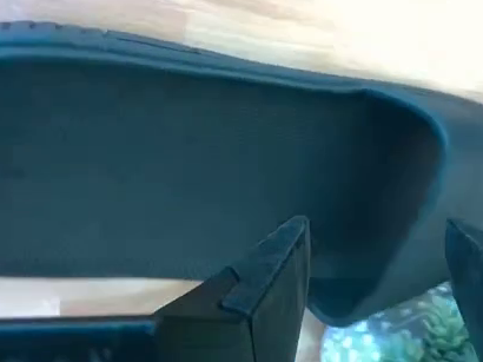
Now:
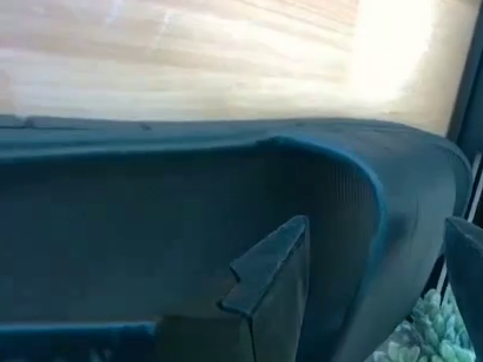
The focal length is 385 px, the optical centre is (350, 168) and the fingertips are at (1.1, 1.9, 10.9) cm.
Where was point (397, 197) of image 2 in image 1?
[463, 163]
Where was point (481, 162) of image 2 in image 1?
out of view
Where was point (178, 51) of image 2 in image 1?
[300, 10]
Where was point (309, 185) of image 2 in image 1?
[388, 143]
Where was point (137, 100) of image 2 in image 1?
[260, 46]
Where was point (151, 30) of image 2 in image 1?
out of view
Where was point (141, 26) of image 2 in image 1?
out of view
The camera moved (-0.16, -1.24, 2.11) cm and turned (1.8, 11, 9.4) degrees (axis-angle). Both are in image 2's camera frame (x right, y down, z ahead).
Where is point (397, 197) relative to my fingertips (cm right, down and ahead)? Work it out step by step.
Match in image 1: (463, 163)
Lens distortion: small
Without the rotation = (463, 163) rotated by (-1.8, -11, -9.4) degrees = (385, 163)
Parallax in y = 163 - 197 = -34 px
Pixels from centre = 163 - 168 = -5 px
Depth = (focal length * move down - pixels from centre * move ahead) / parallax = (385 * (-1.24) - (-5) * 2.11) / (-34) = (-477.4 - (-10.55)) / (-34) = -466.85 / (-34) = 13.7 cm
Right of the camera = (x - centre x) * depth / focal length = (397 - 350) * 13.7 / 385 = 1.7 cm
Down from the camera = (y - centre y) * depth / focal length = (197 - 168) * 13.7 / 385 = 1.0 cm
From the fingertips = (right, down, depth) - fingertips = (1.7, 1.0, 13.7) - (1.1, 1.9, 10.9) = (0.6, -0.9, 2.8) cm
Between the fingers? no
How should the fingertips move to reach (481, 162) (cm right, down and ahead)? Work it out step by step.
Match in image 1: out of view, so can't triangulate
Depth ~ 22.9 cm
Right of the camera = (x - centre x) * depth / focal length = (481 - 350) * 22.9 / 385 = 7.8 cm
Down from the camera = (y - centre y) * depth / focal length = (162 - 168) * 22.9 / 385 = -0.4 cm
From the fingertips = (right, down, depth) - fingertips = (7.8, -0.4, 22.9) - (1.1, 1.9, 10.9) = (6.7, -2.3, 12.0) cm
Between the fingers? no
